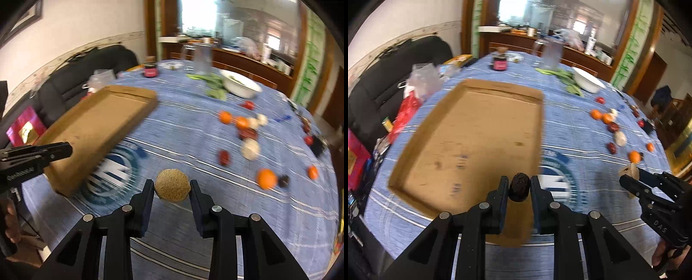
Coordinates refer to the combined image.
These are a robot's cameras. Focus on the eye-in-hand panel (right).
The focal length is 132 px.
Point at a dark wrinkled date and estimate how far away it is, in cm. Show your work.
Pixel: (519, 187)
Opposite edges: (516, 202), (522, 172)
Apparent size = √((522 − 516)² + (202 − 172)²) = 31 px
Real size ≈ 2.8 cm
Distance = focal length × real size / apparent size = 132 × 2.8 / 31 = 11.9 cm
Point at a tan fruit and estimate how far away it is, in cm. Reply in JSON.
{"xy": [630, 169], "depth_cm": 13.4}
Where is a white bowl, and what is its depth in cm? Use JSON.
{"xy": [588, 80], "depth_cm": 38.8}
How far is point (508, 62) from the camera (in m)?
0.494
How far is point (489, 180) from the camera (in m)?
0.184
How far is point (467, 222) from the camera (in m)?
0.060
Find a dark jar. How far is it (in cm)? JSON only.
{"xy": [499, 62], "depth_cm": 39.8}
